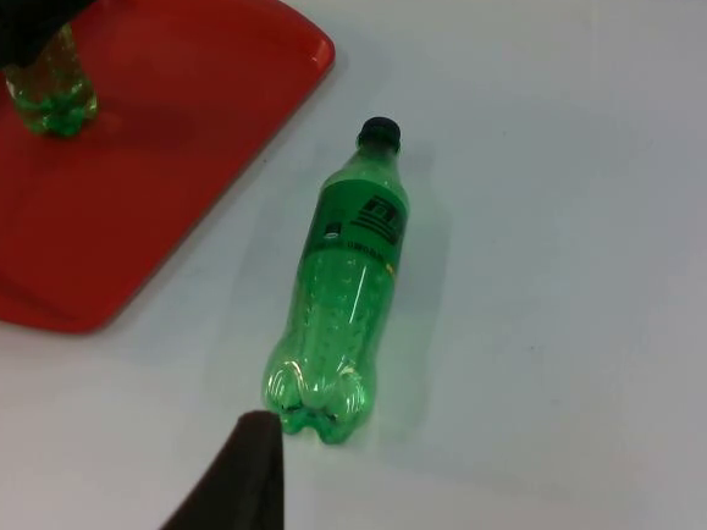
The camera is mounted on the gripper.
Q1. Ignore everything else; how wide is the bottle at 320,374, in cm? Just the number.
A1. 5.8

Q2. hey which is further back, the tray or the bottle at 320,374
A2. tray

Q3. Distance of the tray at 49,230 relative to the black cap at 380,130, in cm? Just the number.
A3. 24.7

